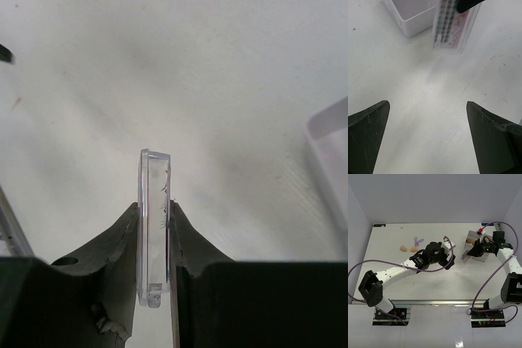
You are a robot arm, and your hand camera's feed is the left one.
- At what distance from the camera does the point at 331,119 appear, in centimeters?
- 23.0 centimeters
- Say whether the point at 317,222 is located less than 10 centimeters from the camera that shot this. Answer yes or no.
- no
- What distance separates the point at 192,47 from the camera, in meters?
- 0.349 meters
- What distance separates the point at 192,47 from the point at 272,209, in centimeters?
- 21.4 centimeters
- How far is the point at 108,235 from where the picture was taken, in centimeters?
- 9.8 centimeters
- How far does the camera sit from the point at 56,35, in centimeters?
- 45.1 centimeters
